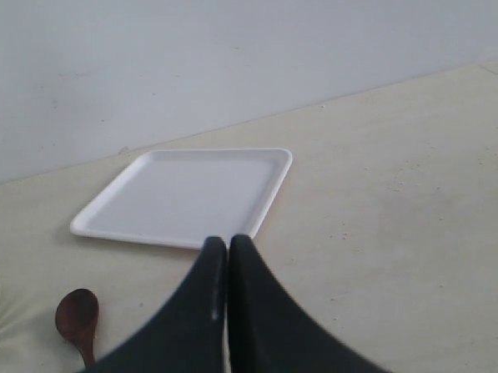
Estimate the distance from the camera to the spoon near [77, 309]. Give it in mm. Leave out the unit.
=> 392
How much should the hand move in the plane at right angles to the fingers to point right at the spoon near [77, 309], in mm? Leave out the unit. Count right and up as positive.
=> -140, -202
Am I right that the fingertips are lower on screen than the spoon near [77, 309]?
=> no
